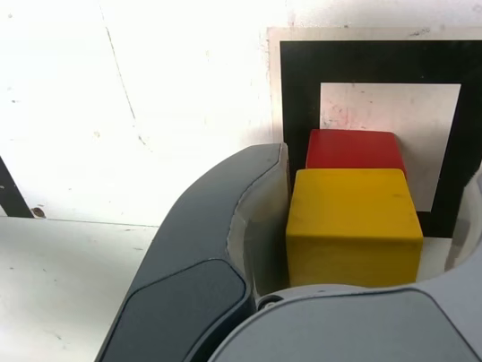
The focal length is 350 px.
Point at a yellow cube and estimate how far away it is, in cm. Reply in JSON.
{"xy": [353, 228], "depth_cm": 10.7}
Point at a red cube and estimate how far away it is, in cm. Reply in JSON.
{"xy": [333, 148], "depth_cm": 15.7}
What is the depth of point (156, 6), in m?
0.150
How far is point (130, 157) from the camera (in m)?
0.194
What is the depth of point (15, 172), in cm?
21.1
